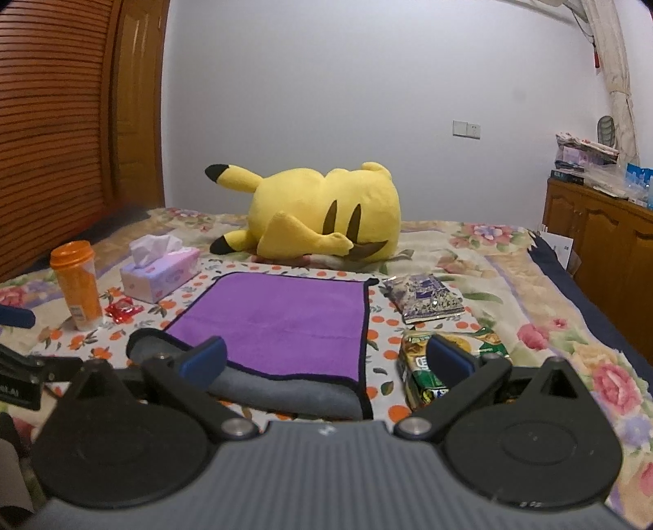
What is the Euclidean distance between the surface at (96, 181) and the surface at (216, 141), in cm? 106.4 centimeters
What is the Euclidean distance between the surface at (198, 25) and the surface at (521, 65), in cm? 211.6 centimeters
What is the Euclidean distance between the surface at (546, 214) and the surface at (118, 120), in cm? 266.2 centimeters
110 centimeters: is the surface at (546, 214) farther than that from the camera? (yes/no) yes
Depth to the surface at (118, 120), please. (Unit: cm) 130.8 centimeters
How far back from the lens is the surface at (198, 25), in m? 1.415 meters
